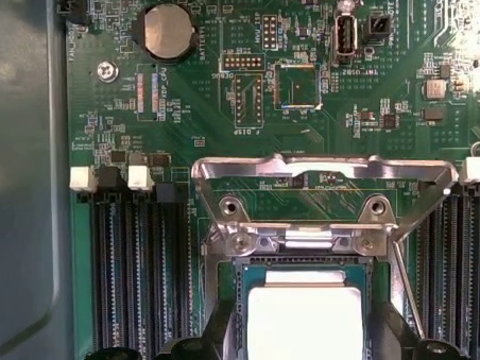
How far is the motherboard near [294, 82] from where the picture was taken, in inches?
The camera is 6.2 inches from the motherboard near [294, 82].
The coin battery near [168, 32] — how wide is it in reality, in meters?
Approximately 0.024 meters.
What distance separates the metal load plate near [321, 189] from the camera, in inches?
It's 6.3 inches away.
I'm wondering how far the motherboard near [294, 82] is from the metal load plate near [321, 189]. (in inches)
Looks like 1.7 inches.
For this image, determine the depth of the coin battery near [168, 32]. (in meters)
Approximately 0.154 meters.
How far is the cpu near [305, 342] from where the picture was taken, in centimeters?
Approximately 15.5 centimeters.
